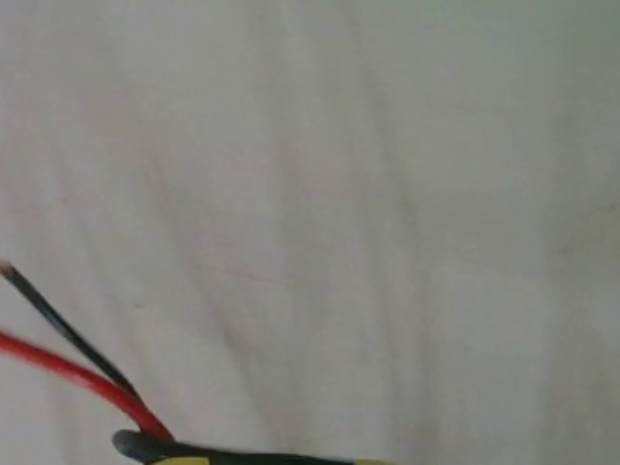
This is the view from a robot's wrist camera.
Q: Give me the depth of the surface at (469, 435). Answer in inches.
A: 7 inches
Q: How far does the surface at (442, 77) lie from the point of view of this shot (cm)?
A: 17 centimeters
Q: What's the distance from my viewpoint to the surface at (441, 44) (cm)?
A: 17 centimeters
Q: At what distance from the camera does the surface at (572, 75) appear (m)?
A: 0.16 meters
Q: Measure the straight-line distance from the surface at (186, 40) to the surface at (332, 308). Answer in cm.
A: 9 centimeters
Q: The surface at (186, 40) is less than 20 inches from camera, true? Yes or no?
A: yes
